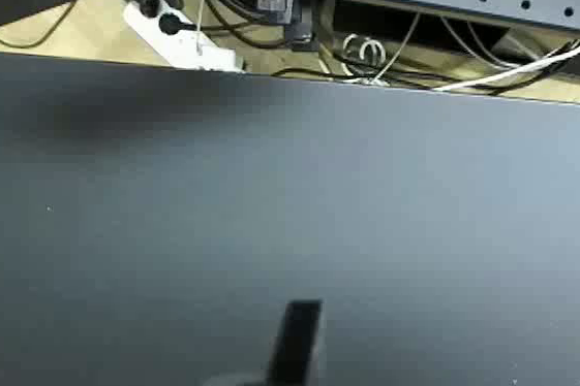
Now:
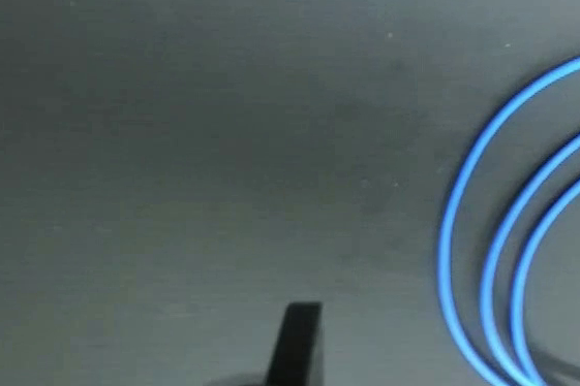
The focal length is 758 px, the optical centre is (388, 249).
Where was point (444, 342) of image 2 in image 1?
out of view
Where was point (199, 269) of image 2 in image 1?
out of view
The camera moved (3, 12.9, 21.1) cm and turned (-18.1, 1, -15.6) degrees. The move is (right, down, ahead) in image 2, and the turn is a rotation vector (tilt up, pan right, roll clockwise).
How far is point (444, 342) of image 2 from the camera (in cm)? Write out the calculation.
In image 1: out of view, so can't triangulate
Estimated depth ≈ 51.1 cm
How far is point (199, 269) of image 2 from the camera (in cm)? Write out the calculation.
In image 1: out of view, so can't triangulate
Estimated depth ≈ 50.5 cm
